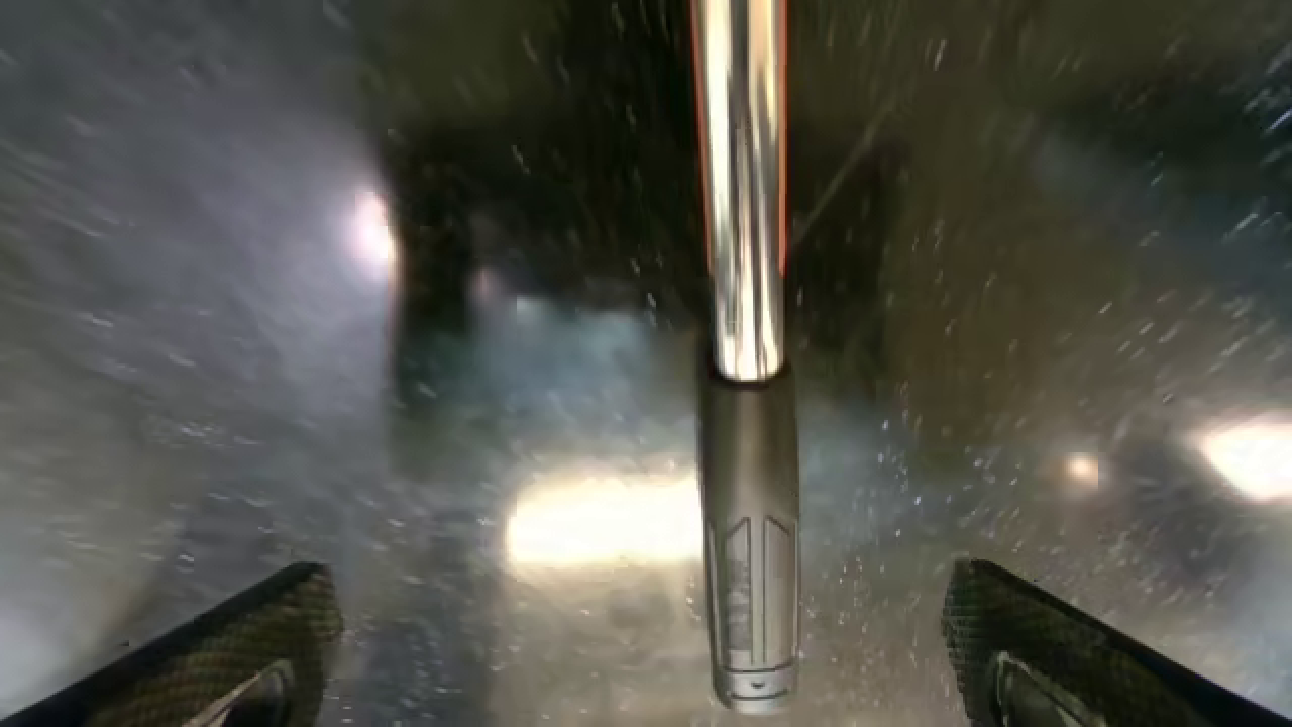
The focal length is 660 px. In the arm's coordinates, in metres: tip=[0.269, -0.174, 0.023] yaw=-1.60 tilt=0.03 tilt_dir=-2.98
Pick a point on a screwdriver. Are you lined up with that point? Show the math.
Screwdriver: pixel (745, 530)
Where the gripper would land: (645, 489)
Error right in the picture ≈ 0.016 m
Error up in the picture ≈ 0.001 m
Picture right, in the arm's axes = (cos(yaw), sin(yaw)) = (cos(-1.60), sin(-1.60)) = (-0.029, -1.000)
Picture up, in the arm's axes = (-sin(yaw), cos(yaw)) = (1.000, -0.029)
Move = error right · picture right + error up · picture up = 0.016 · (-0.029, -1.000) + 0.001 · (1.000, -0.029) = (0.001, -0.016) m
Goal = tip + move = (0.269, -0.174) + (0.001, -0.016) = (0.270, -0.190) m
Distance to move = √(0.001² + (-0.016)²) = 0.016 m
Lined up (within 0.02 m)? 0.016 < 0.02, so yes
